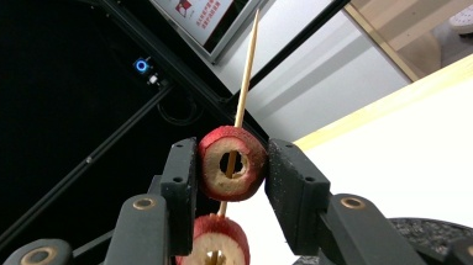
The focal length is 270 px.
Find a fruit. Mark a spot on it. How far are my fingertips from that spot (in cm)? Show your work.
Where the fingertips would meet: pixel (231, 163), depth: about 11.2 cm
Fruit: pixel (227, 138), depth: about 10.6 cm
Forward = object depth - fingertip depth = 10.6 - 11.2 = -0.6 cm
Right of the fingertips: about -0.2 cm
Down from the fingertips: about -1.0 cm
Distance = sqrt(forward^2 + right^2 + down^2) = sqrt((-0.6)^2 + (-0.2)^2 + (-1.0)^2) = 1.2 cm
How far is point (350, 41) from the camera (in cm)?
129.3
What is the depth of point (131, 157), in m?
1.358
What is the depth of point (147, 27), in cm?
151.6
